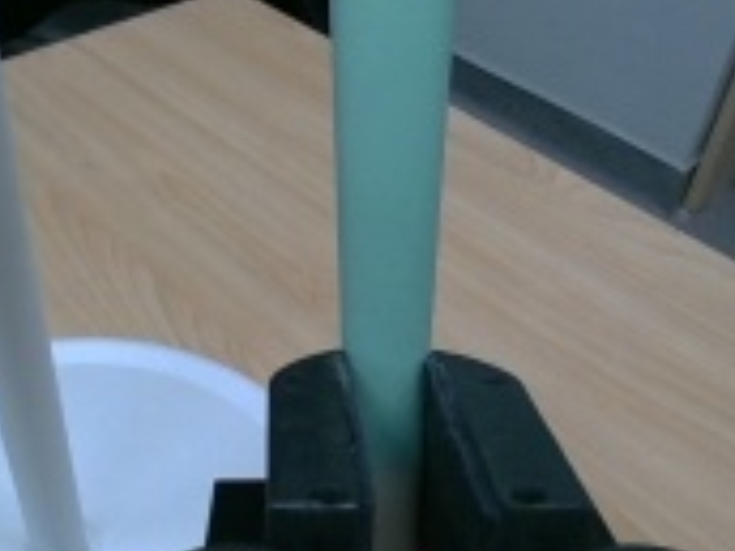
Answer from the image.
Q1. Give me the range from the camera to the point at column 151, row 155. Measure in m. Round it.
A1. 0.51

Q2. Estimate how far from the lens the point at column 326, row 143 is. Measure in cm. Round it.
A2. 54

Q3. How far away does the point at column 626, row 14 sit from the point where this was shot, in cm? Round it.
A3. 159

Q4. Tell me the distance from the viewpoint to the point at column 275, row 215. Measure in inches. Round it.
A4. 19

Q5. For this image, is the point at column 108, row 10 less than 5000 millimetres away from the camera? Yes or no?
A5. yes

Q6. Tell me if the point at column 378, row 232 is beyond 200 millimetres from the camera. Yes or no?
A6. no

